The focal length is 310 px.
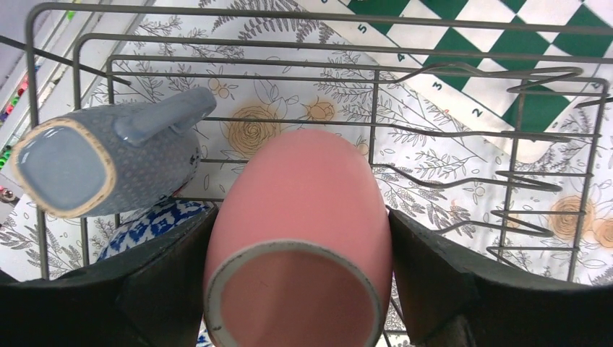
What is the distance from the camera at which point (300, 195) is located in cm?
10.6

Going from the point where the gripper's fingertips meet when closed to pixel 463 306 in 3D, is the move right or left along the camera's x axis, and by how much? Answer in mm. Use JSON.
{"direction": "right", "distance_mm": 41}

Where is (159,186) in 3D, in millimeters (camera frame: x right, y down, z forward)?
(-85, 6, 177)

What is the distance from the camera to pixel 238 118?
24.6 centimetres

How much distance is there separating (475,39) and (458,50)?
0.02 m

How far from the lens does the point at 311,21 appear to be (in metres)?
0.24

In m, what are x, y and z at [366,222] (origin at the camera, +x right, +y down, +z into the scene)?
(0.020, 0.016, 0.108)

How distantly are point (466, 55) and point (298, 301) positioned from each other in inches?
9.28

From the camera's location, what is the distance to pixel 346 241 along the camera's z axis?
0.10 metres

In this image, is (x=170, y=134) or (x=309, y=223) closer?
(x=309, y=223)

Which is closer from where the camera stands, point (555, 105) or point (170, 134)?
point (170, 134)

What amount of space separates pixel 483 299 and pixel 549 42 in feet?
0.88

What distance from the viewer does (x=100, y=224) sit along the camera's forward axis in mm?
257

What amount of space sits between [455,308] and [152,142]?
158 mm

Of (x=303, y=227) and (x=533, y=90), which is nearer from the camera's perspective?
(x=303, y=227)

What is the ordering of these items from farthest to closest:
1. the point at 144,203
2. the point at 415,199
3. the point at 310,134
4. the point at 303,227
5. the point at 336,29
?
the point at 415,199 → the point at 336,29 → the point at 144,203 → the point at 310,134 → the point at 303,227

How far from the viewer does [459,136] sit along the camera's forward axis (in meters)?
0.25

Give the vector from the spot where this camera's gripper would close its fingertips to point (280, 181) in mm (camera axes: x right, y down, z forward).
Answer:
(-8, -17, -37)

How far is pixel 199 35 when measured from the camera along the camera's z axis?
9.39 inches

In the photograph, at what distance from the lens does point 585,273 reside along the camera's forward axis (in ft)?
0.89

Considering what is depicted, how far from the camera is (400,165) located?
0.26 metres

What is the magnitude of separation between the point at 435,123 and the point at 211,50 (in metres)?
0.19

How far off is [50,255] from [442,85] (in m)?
0.35

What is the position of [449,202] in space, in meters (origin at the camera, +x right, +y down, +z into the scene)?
(0.119, 0.021, 0.260)

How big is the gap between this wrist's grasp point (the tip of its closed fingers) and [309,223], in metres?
0.05

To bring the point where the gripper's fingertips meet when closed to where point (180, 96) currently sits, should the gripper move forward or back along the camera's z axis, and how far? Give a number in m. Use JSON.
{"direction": "forward", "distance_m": 0.024}

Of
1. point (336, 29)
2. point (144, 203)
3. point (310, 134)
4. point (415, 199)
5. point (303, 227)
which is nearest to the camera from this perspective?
point (303, 227)
